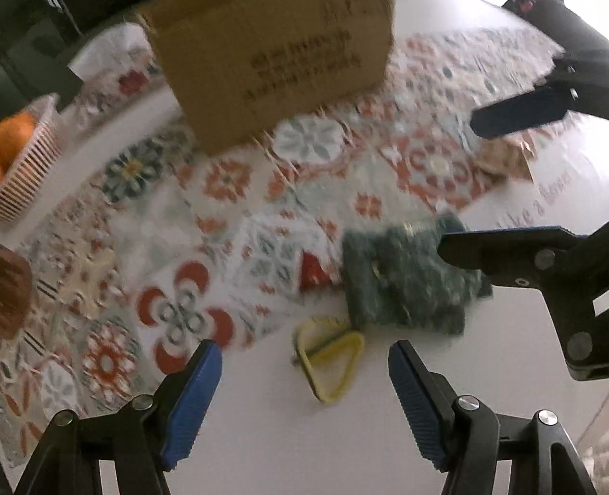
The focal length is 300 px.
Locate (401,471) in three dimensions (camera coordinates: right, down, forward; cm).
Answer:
(7.2, 16.2, 16.2)

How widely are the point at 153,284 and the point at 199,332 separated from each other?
0.212 ft

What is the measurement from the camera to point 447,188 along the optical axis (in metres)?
0.253

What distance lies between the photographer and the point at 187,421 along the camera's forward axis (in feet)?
0.242

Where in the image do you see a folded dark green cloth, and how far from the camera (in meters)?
[405,274], 0.181 meters

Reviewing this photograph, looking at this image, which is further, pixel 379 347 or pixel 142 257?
pixel 142 257

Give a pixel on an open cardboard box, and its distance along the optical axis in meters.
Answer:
[280,67], 0.232 meters

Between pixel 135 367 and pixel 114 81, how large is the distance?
39.3 centimetres

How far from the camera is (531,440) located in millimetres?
50

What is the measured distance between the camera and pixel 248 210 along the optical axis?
25.7 centimetres

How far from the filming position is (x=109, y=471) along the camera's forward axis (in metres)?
0.166

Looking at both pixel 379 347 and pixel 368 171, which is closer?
pixel 379 347

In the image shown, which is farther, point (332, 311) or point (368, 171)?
point (368, 171)

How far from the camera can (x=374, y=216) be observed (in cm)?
24.6

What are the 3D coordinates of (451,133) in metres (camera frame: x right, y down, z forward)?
(0.161, -0.129, 0.282)

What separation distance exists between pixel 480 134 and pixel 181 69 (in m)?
0.211

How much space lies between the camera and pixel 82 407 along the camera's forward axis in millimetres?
192

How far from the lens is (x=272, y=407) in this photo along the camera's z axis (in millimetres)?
190

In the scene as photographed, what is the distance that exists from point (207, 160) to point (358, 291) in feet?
0.687
